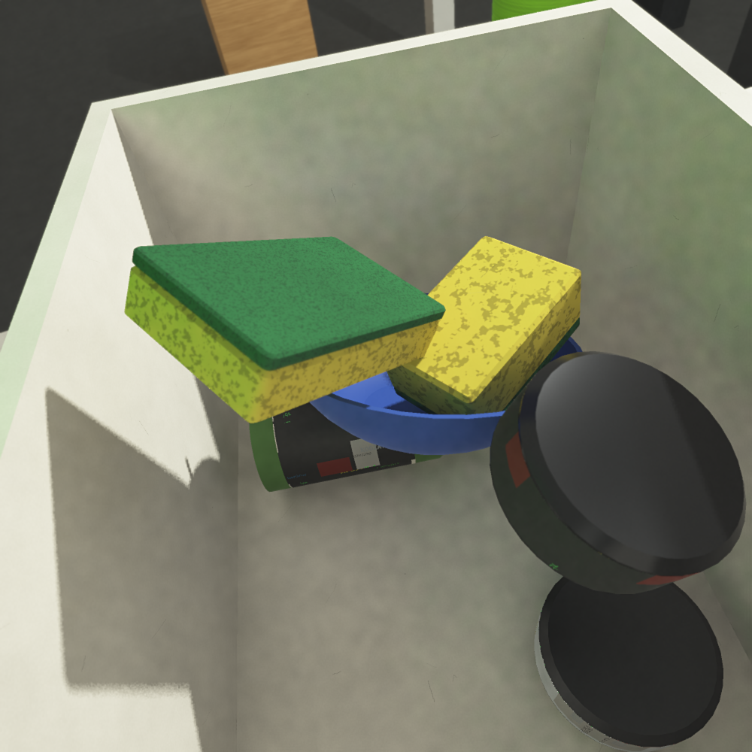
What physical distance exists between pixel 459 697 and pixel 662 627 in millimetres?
111

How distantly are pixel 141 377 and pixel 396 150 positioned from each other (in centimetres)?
20.2

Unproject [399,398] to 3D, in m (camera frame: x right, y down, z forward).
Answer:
(0.014, 0.013, 0.328)

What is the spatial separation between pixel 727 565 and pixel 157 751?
11.27 inches

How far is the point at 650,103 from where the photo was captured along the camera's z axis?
28.3 cm

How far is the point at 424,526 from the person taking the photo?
36.2 centimetres

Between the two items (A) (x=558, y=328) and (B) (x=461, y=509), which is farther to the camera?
(B) (x=461, y=509)

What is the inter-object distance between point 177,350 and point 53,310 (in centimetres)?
6.2

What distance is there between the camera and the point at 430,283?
435 mm

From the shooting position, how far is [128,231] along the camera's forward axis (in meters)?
0.29

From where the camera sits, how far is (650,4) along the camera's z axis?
2157 millimetres

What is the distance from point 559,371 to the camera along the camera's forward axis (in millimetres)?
204

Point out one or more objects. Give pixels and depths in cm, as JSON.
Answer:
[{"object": "sponge", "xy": [492, 330], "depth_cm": 25.3}]

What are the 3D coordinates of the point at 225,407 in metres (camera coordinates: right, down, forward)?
(-0.109, 0.023, 0.405)

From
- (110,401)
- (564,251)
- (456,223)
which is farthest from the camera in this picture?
(564,251)

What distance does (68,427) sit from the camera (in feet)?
0.66

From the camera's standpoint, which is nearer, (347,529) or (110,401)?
(110,401)

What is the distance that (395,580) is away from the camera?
1.126 feet
